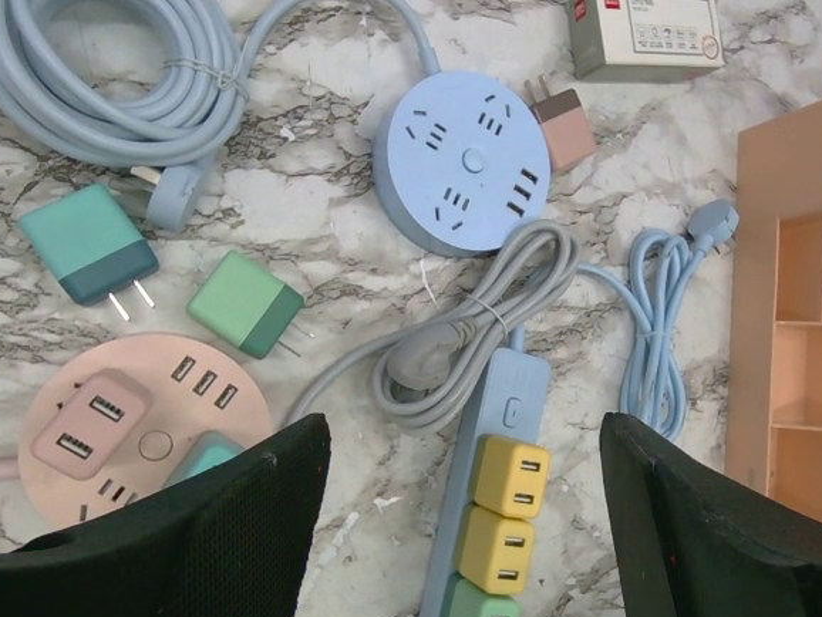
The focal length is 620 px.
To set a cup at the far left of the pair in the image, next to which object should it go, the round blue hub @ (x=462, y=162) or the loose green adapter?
the loose green adapter

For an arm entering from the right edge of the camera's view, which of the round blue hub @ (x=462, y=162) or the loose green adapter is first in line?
the round blue hub

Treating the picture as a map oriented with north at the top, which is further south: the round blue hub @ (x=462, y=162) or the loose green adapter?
the loose green adapter

